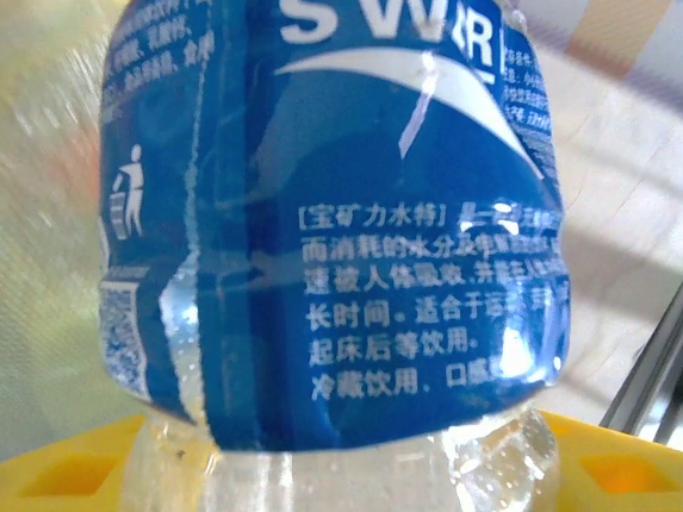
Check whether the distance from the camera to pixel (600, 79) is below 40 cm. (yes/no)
No.
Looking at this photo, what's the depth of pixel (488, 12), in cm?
6.4
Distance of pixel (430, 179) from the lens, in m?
0.059
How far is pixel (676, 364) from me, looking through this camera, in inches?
13.8
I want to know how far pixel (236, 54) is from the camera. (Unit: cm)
5.8
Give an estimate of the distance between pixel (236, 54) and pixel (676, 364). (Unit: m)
0.412
